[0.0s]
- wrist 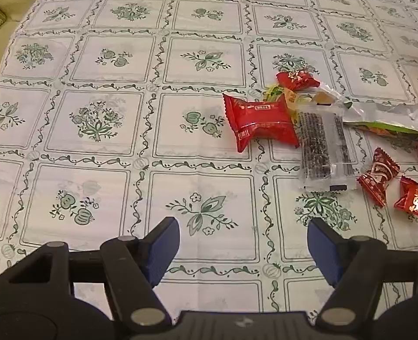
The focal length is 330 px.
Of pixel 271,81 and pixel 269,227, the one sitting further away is pixel 271,81.
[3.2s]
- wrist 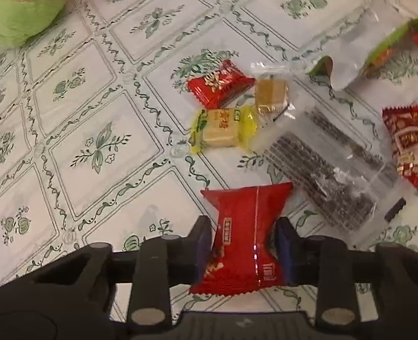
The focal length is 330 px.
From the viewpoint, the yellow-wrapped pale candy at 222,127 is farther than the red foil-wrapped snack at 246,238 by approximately 5.7 cm.
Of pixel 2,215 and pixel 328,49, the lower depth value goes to pixel 328,49.
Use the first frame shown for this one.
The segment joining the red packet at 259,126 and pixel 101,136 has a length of 13.9 cm.
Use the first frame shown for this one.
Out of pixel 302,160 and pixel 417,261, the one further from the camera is pixel 302,160.
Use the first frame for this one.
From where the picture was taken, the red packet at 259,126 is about 26.2 cm away.
